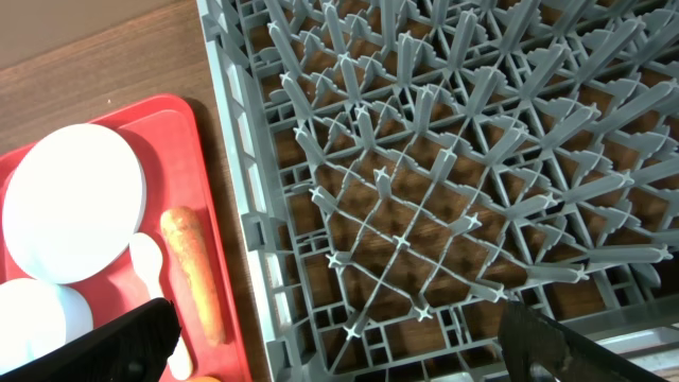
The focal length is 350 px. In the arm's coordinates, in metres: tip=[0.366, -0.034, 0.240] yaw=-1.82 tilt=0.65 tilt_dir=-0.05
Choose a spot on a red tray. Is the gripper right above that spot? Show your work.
Red tray: pixel (154, 123)
Where the gripper would land: (373, 279)
Error right in the picture ≈ -0.261 m
Error up in the picture ≈ 0.177 m
Picture right, in the arm's axes = (cos(yaw), sin(yaw)) = (cos(-1.82), sin(-1.82)) = (-0.247, -0.969)
Picture up, in the arm's axes = (-sin(yaw), cos(yaw)) = (0.969, -0.247)
Move = error right × picture right + error up × picture up = -0.261 × (-0.247, -0.969) + 0.177 × (0.969, -0.247) = (0.236, 0.209) m
New position = tip + move = (0.366, -0.034) + (0.236, 0.209) = (0.602, 0.175) m
Distance to move = √(0.236² + 0.209²) = 0.315 m
Lined up (within 0.02 m)? 0.315 ≥ 0.02, so no
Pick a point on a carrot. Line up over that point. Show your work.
Carrot: pixel (180, 224)
Where the gripper would land: (373, 279)
Error right in the picture ≈ -0.191 m
Error up in the picture ≈ 0.052 m
Picture right, in the arm's axes = (cos(yaw), sin(yaw)) = (cos(-1.82), sin(-1.82)) = (-0.247, -0.969)
Picture up, in the arm's axes = (-sin(yaw), cos(yaw)) = (0.969, -0.247)
Move = error right × picture right + error up × picture up = -0.191 × (-0.247, -0.969) + 0.052 × (0.969, -0.247) = (0.098, 0.172) m
New position = tip + move = (0.366, -0.034) + (0.098, 0.172) = (0.464, 0.138) m
Distance to move = √(0.098² + 0.172²) = 0.198 m
Lined up before the move (within 0.02 m)? 0.198 ≥ 0.02, so no
